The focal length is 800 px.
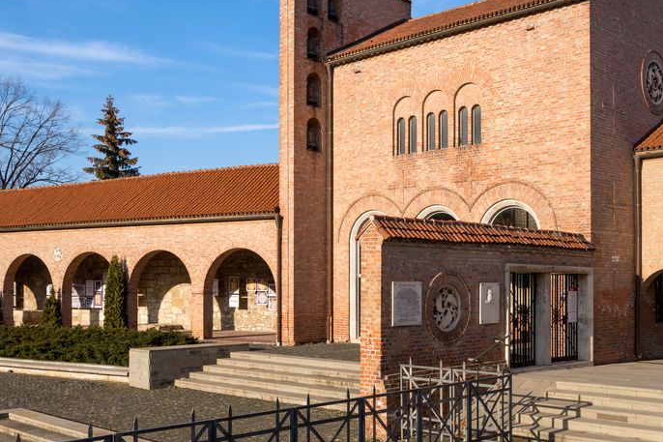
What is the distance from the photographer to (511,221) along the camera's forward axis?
18859mm

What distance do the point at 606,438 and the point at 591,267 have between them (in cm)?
617

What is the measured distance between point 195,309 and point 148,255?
3.04 metres

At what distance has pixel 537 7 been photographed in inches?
702

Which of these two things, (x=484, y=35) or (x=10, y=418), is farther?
(x=484, y=35)

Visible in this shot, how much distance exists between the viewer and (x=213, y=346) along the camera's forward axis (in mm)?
18323

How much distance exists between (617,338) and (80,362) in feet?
41.8

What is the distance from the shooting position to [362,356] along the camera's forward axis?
12.8 meters

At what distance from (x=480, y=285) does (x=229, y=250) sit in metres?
10.1

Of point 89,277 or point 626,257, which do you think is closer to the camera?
point 626,257

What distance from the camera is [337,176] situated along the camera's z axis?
2236cm

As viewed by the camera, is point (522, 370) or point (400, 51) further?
point (400, 51)

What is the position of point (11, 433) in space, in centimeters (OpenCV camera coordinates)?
(-532, 353, 1340)

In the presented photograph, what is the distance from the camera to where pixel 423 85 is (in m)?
20.4

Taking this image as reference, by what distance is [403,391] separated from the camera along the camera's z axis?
9338 millimetres

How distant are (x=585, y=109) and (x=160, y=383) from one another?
428 inches

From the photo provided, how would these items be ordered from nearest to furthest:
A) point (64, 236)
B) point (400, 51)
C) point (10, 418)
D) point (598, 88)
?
point (10, 418), point (598, 88), point (400, 51), point (64, 236)

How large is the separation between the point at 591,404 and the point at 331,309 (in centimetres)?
1028

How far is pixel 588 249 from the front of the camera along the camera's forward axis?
16.8 metres

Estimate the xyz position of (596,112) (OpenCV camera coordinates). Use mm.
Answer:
(5756, -2349, 17207)

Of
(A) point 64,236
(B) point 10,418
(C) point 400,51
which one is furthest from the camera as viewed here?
(A) point 64,236

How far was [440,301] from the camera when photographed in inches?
539

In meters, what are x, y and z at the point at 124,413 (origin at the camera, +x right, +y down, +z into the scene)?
(-3.68, 3.42, 14.31)
